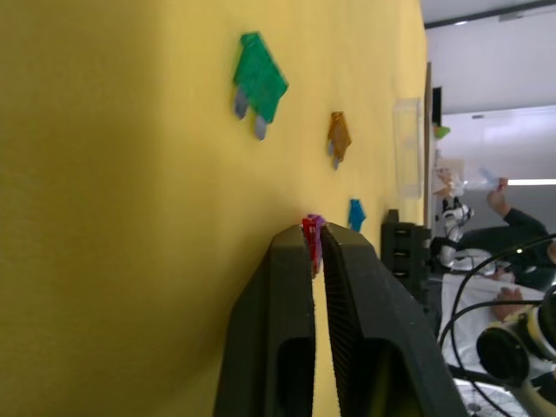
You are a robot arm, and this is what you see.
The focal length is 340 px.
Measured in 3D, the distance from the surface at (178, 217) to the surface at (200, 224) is 0.7 cm.
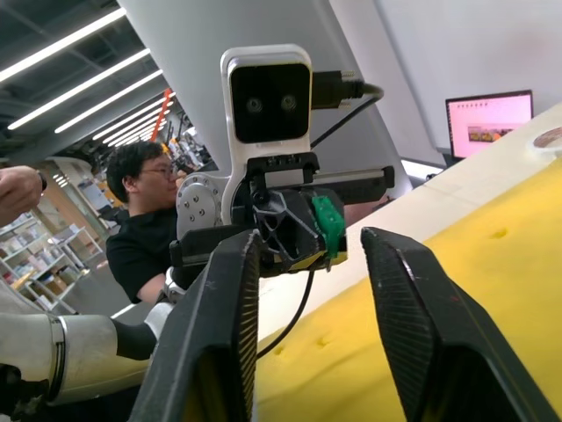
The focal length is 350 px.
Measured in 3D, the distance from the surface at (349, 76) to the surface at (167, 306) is 26.8 cm.
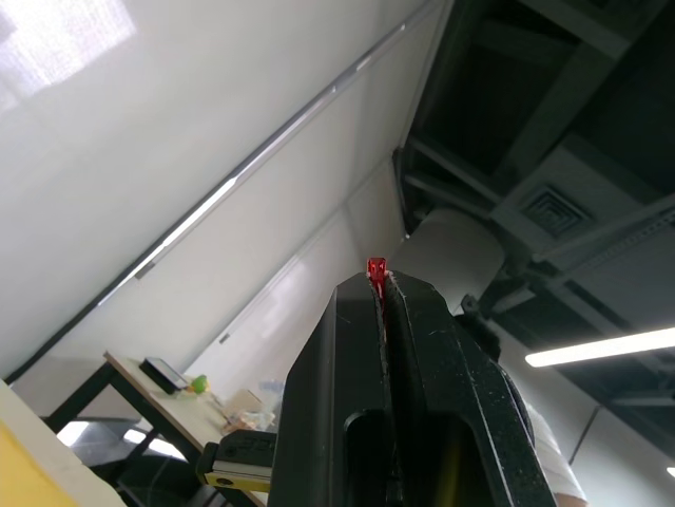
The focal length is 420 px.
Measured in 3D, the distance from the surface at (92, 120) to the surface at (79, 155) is 8.8 cm.
